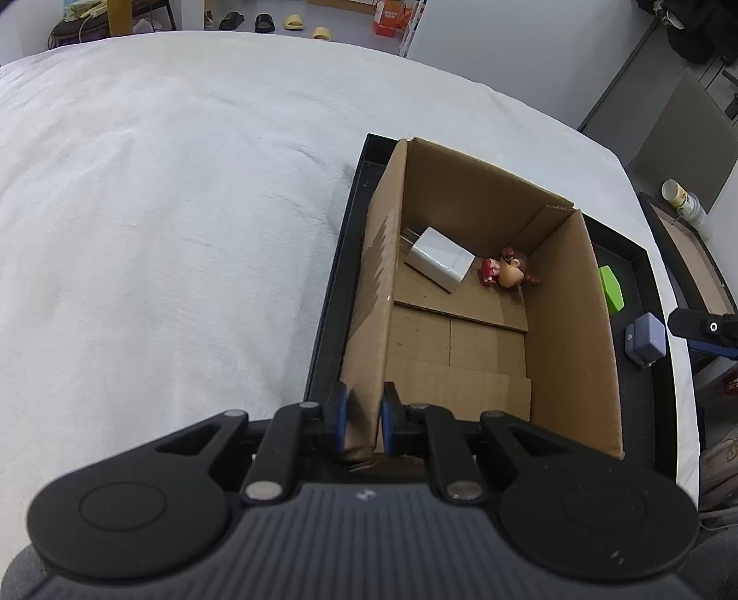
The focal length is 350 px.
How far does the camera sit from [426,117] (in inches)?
16.62

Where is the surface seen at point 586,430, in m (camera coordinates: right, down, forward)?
(0.143, 0.078, 0.175)

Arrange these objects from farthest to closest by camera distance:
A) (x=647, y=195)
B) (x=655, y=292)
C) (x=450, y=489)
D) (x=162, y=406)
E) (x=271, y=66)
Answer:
1. (x=647, y=195)
2. (x=271, y=66)
3. (x=655, y=292)
4. (x=162, y=406)
5. (x=450, y=489)

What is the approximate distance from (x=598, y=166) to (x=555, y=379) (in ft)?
1.759

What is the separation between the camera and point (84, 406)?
7.11 inches

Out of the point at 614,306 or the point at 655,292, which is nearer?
the point at 614,306

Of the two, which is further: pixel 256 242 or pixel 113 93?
pixel 113 93

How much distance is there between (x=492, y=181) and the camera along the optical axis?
22.6 centimetres

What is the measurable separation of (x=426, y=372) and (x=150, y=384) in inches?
7.63

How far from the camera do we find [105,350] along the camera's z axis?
20.2 centimetres

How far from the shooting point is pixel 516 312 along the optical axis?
277mm

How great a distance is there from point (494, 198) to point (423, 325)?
0.368ft

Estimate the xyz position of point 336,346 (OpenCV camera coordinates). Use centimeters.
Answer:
(-1.8, 2.7, 23.7)

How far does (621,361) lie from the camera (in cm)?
30.8

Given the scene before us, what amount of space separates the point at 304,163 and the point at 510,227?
0.205m

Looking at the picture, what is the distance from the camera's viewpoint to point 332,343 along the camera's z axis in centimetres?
23.7

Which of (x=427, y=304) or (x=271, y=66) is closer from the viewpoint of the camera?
(x=427, y=304)

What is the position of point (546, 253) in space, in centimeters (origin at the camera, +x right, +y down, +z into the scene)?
(15.6, -4.6, 25.9)

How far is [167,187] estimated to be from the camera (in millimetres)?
275

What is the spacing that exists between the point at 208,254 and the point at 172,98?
0.955 feet

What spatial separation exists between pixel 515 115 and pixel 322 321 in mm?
543

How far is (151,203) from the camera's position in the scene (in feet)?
0.865

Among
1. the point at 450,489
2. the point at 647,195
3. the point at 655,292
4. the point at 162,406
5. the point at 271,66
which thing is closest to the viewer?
the point at 450,489
